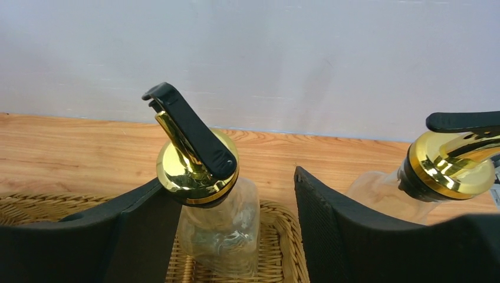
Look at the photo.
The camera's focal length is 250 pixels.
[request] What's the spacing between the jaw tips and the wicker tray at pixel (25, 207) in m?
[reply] ~0.340 meters.
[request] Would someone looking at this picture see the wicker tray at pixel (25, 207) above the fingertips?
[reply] No.
